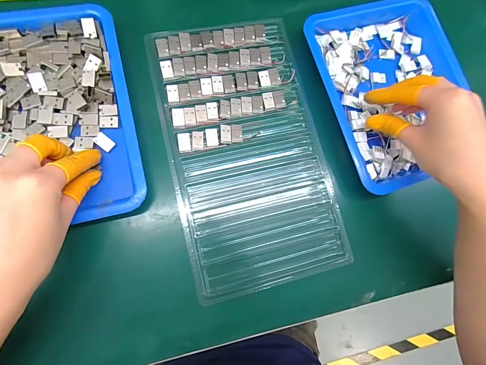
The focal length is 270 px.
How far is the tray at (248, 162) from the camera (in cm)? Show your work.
Edge pixels: (214, 26), (278, 285)
Physical size ≈ 28.8 cm
Size in the image = sqrt((278 - 214)^2 + (285 - 26)^2) = 267 px
Distance = focal length * physical size / size in the image = 270 * 28.8 / 267 = 29.1 cm
